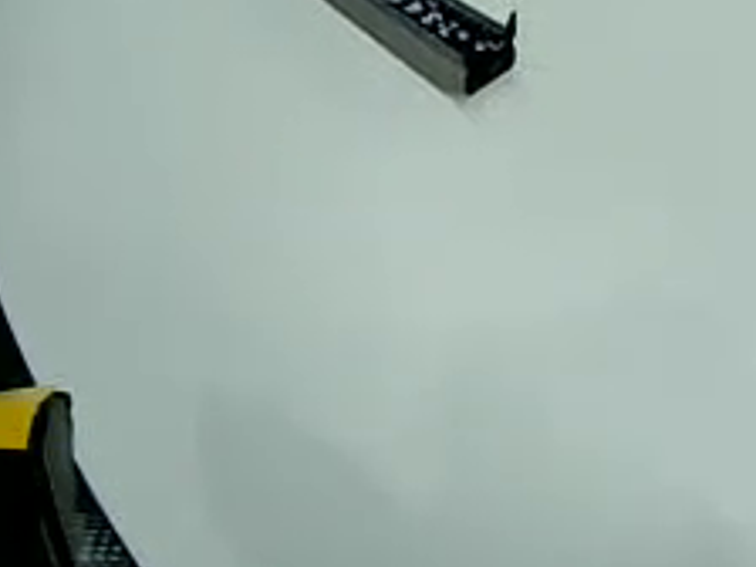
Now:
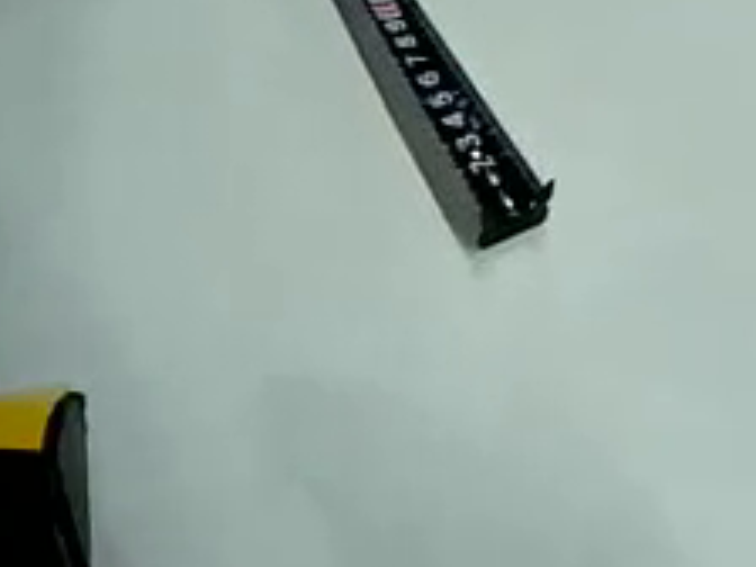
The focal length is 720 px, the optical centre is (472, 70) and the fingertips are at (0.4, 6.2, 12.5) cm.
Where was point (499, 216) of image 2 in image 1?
[478, 63]
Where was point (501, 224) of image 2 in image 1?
[481, 70]
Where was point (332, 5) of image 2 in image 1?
out of view
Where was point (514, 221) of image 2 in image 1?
[490, 64]
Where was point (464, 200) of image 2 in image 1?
[443, 63]
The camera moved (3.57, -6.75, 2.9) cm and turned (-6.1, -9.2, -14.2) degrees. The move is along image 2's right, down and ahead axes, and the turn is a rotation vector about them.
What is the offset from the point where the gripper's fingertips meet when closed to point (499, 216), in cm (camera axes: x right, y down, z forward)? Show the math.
Same point in image 1: (478, 63)
Lens distortion: small
Corrected for the turn = (478, 63) rotated by (6.1, 9.2, 14.2) degrees = (605, 2)
Disparity in y = 2 − 216 = -214 px
Pixels from centre = 2 − 70 = -68 px
Depth = (focal length × move down − pixels from centre × move ahead) ÷ disparity = (720 × (-6.75) − (-68) × 2.9) ÷ (-214) = (-4860 − (-197.2)) ÷ (-214) = -4662.8 ÷ (-214) = 21.8 cm
Right of the camera = (x − centre x) × depth ÷ focal length = (499 − 472) × 21.8 ÷ 720 = 0.8 cm
Down from the camera = (y − centre y) × depth ÷ focal length = (216 − 70) × 21.8 ÷ 720 = 4.4 cm
From the fingertips = (right, down, depth) − fingertips = (0.8, 4.4, 21.8) − (0.4, 6.2, 12.5) = (0.4, -1.8, 9.3) cm
Between the fingers? no
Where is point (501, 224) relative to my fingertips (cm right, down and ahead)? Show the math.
Same point in image 1: (481, 70)
Lens distortion: small
Corrected for the turn = (481, 70) rotated by (6.1, 9.2, 14.2) degrees = (606, 10)
Disparity in y = 10 − 224 = -214 px
Pixels from centre = 10 − 70 = -60 px
Depth = (focal length × move down − pixels from centre × move ahead) ÷ disparity = (720 × (-6.75) − (-60) × 2.9) ÷ (-214) = (-4860 − (-174)) ÷ (-214) = -4686 ÷ (-214) = 21.9 cm
Right of the camera = (x − centre x) × depth ÷ focal length = (501 − 472) × 21.9 ÷ 720 = 0.9 cm
Down from the camera = (y − centre y) × depth ÷ focal length = (224 − 70) × 21.9 ÷ 720 = 4.7 cm
From the fingertips = (right, down, depth) − fingertips = (0.9, 4.7, 21.9) − (0.4, 6.2, 12.5) = (0.5, -1.5, 9.4) cm
Between the fingers? no
